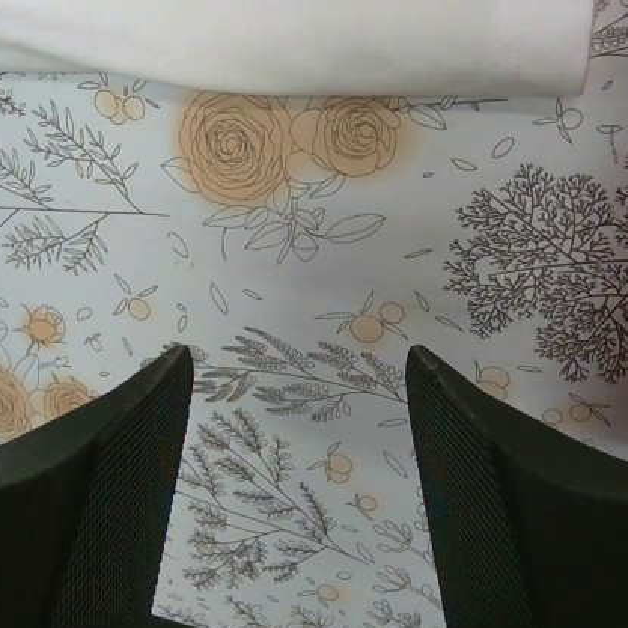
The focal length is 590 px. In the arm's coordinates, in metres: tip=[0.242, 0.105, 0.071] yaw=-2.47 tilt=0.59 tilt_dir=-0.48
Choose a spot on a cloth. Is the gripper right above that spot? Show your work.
Cloth: pixel (274, 3)
Going straight down, the gripper lands at: (346, 281)
Offset right in the picture ≈ -0.022 m
Offset up in the picture ≈ 0.088 m
Picture right, in the arm's axes = (cos(yaw), sin(yaw)) = (cos(-2.47), sin(-2.47)) = (-0.783, -0.622)
Picture up, in the arm's axes = (-sin(yaw), cos(yaw)) = (0.622, -0.783)
Move = offset right · picture right + offset up · picture up = -0.022 · (-0.783, -0.622) + 0.088 · (0.622, -0.783) = (0.072, -0.055) m
New position = tip + move = (0.242, 0.105) + (0.072, -0.055) = (0.314, 0.050) m
Length of the move = √(0.072² + (-0.055)²) = 0.091 m
Lined up (within 0.02 m)? 0.091 ≥ 0.02, so no
